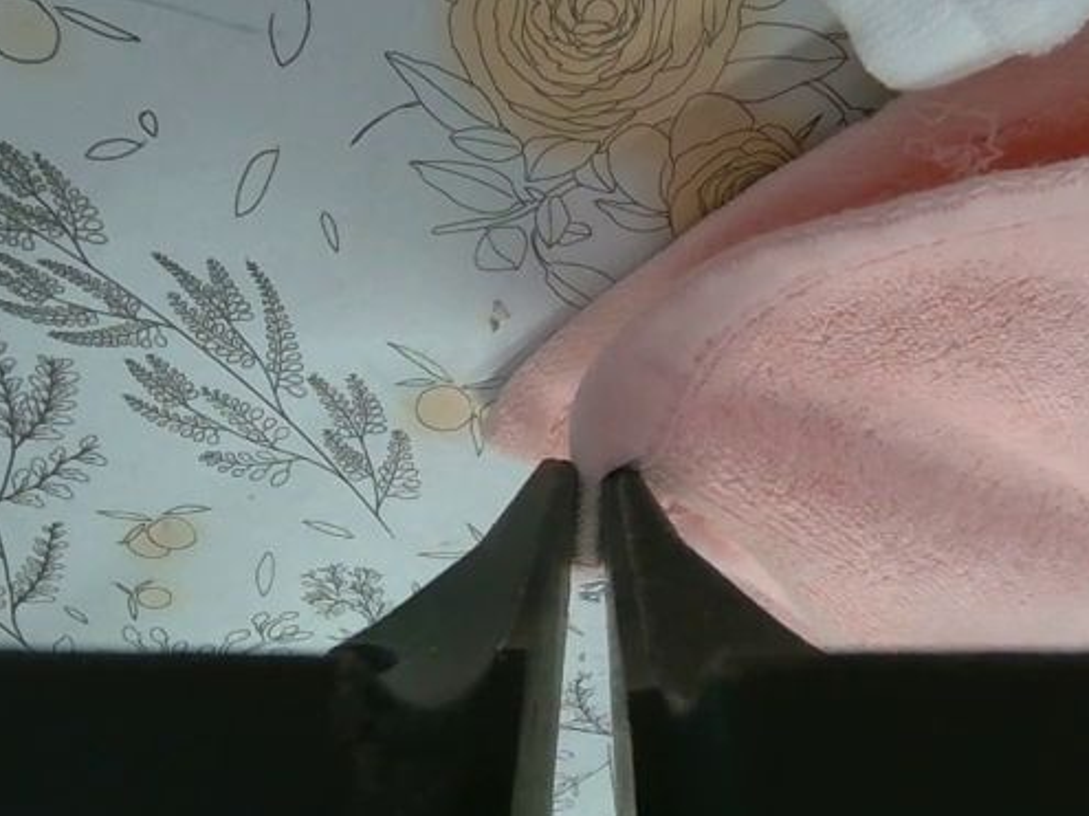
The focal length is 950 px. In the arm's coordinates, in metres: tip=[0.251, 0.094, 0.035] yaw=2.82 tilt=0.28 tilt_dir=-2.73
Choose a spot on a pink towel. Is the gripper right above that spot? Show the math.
Pink towel: pixel (1041, 403)
Spot straight below the gripper: (555, 369)
Gap right in the picture ≈ 0.091 m
Gap up in the picture ≈ -0.012 m
Picture right, in the arm's axes = (cos(yaw), sin(yaw)) = (cos(2.82), sin(2.82)) = (-0.949, 0.316)
Picture up, in the arm's axes = (-sin(yaw), cos(yaw)) = (-0.316, -0.949)
Move = gap right × picture right + gap up × picture up = 0.091 × (-0.949, 0.316) + (-0.012) × (-0.316, -0.949) = (-0.083, 0.040) m
Target = tip + move = (0.251, 0.094) + (-0.083, 0.040) = (0.168, 0.134) m
Length of the move = √((-0.083)² + 0.040²) = 0.092 m
Lined up (within 0.02 m)? 0.092 ≥ 0.02, so no
